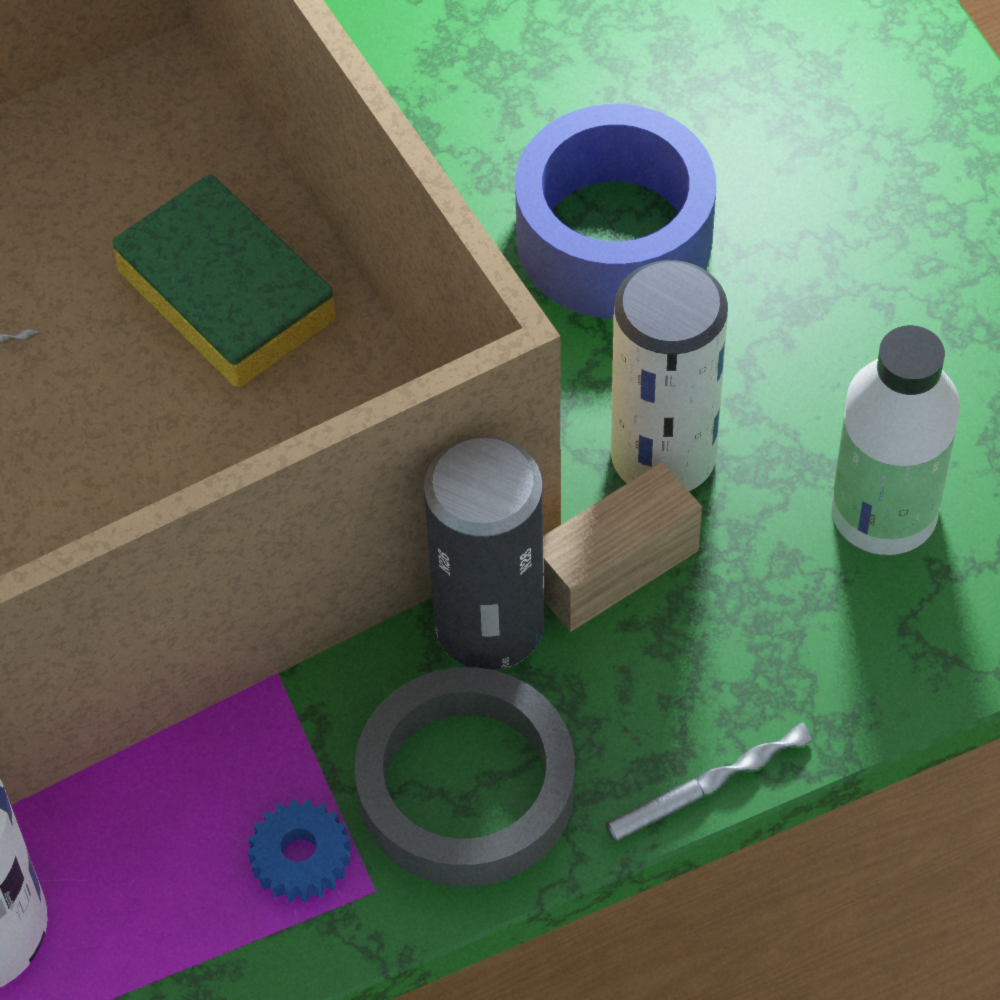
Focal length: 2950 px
### distance from the bottle at (x=896, y=444) to the block at (x=619, y=545)?
[A] 14 cm
[B] 7 cm
A

### Could you estimate how far the block at (x=619, y=545) is from the camera?
[A] 141 cm
[B] 68 cm
A

### Where along the depth axis is the sponge at (x=224, y=280), counting from the camera?
[A] 151 cm
[B] 240 cm
[C] 383 cm
A

### Say how much deeper the spot at (x=190, y=50) sits than the bottle at (x=896, y=444).
[A] 26 cm
[B] 44 cm
A

### Given the spot at (x=145, y=93) and the can at (x=668, y=371), return the one farther from the camera.
[A] the can at (x=668, y=371)
[B] the spot at (x=145, y=93)
B

### Please tell me the depth of the spot at (x=313, y=304) as seen from the camera.
[A] 75 cm
[B] 150 cm
[C] 38 cm
B

### Length of the straight line joining the can at (x=668, y=371) and the sponge at (x=224, y=280)?
[A] 112 cm
[B] 231 cm
[C] 26 cm
[D] 54 cm
C

